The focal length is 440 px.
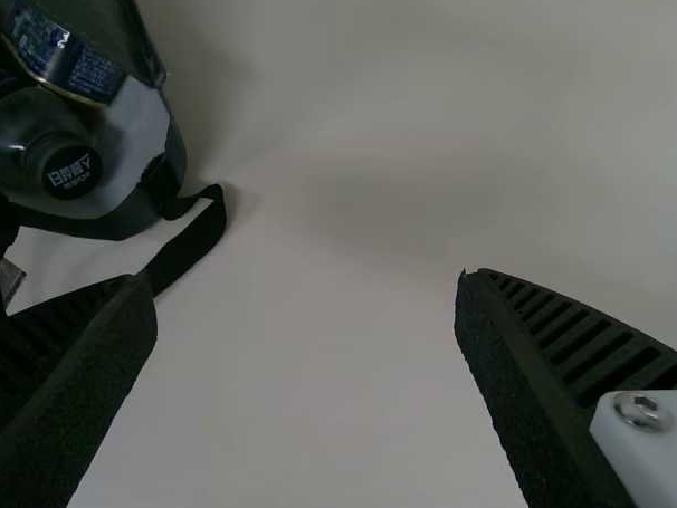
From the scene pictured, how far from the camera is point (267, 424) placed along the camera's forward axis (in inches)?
9.39

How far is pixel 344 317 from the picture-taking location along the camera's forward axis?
24.5 centimetres

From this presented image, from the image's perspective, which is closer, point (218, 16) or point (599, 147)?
point (599, 147)

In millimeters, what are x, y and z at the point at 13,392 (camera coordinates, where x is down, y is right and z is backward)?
(23, -54, -71)

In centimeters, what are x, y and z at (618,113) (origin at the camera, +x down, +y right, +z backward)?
(-7.8, 15.5, -24.2)

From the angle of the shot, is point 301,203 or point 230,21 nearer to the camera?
point 301,203

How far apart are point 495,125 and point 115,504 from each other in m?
0.307

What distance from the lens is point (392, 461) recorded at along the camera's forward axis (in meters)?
0.221

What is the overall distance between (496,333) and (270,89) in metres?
0.255

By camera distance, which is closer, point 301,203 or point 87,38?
point 87,38

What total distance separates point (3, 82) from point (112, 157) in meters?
0.071

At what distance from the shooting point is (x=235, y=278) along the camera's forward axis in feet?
0.870

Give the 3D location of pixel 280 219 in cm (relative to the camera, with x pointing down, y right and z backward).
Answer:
(-2.1, -3.5, -26.9)

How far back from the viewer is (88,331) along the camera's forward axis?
8.7cm

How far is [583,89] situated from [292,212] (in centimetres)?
18.3

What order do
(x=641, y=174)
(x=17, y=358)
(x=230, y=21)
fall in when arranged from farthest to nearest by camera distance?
(x=230, y=21) > (x=641, y=174) > (x=17, y=358)

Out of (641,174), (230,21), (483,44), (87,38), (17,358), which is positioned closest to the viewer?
(17,358)

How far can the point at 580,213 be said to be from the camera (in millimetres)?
233

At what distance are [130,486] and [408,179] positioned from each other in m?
0.237

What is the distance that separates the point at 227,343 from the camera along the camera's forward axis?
255mm

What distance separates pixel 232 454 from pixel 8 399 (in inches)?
7.47

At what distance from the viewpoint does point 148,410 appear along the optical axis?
0.255 meters

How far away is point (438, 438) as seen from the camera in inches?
8.63
